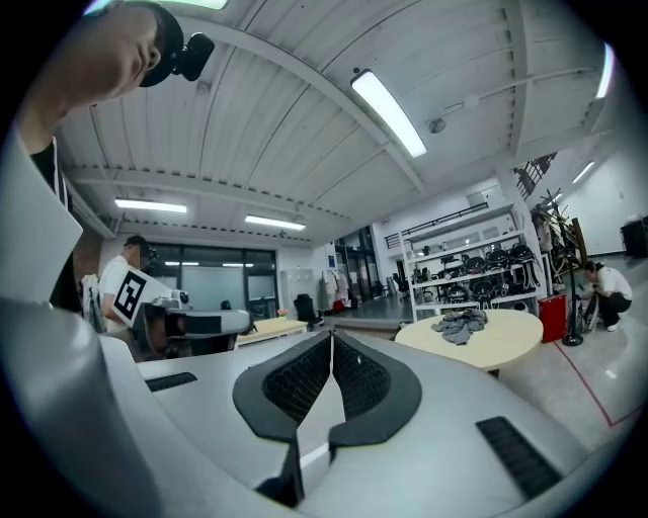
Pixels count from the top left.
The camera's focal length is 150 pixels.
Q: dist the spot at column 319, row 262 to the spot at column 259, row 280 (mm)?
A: Approx. 2176 millimetres
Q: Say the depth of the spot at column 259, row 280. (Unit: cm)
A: Approx. 424.9 centimetres
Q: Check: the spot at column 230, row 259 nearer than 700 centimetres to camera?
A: Yep
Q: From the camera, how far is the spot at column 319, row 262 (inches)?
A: Approx. 217.3 inches
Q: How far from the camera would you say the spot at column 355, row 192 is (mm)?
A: Approx. 2821 millimetres
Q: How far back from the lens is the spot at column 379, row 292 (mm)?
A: Approx. 7502 millimetres
